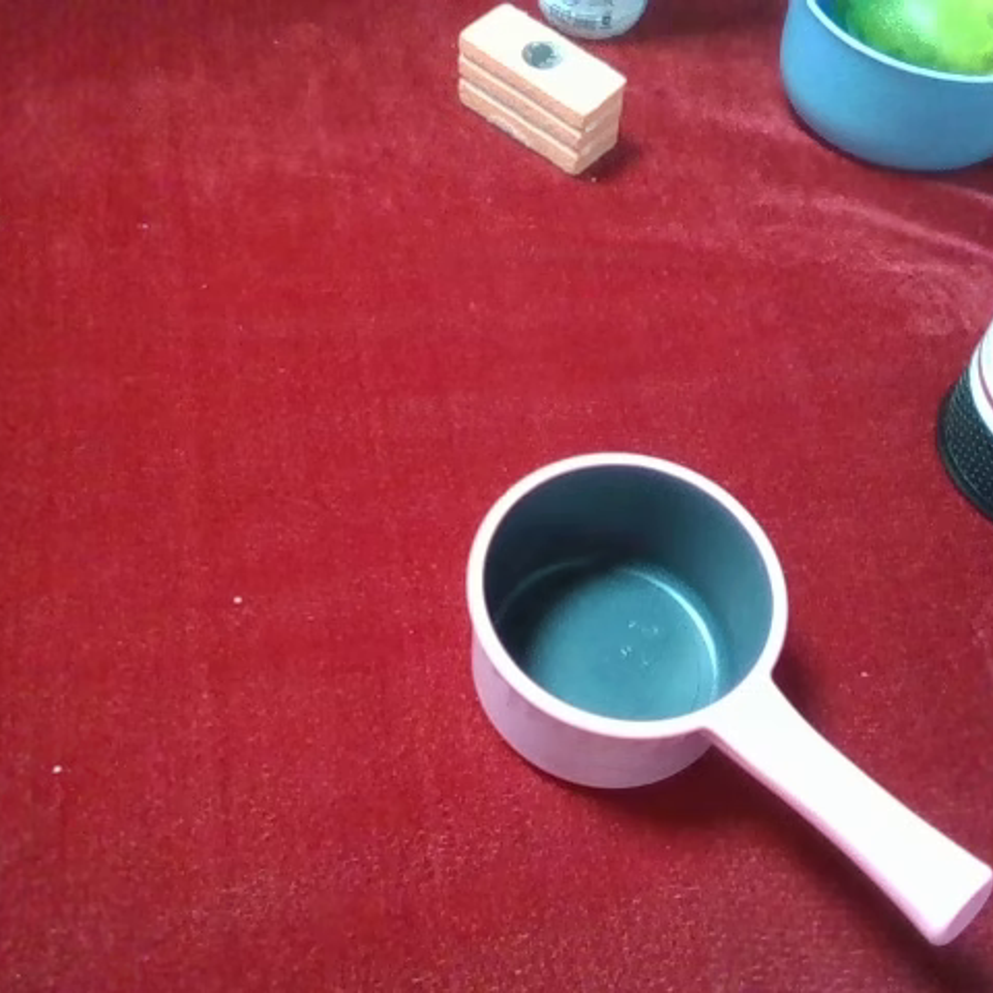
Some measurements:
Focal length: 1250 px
<question>How far in front of the end effector tip, along its axis, is the blue bowl at (919,96) in inches? Round it.</question>
<answer>15 inches.</answer>
<question>What distance separates the orange-and-cream block at (543,83) from the camera in inches? Round it.</question>
<answer>19 inches.</answer>
<question>Tell me the sideways offset of the blue bowl at (919,96) relative to the end effector. Give it in inches. Round it.</question>
<answer>Right: 7 inches.</answer>
<question>Does the orange-and-cream block at (543,83) lie on the left-hand or right-hand side of the gripper?</question>
<answer>Right.</answer>
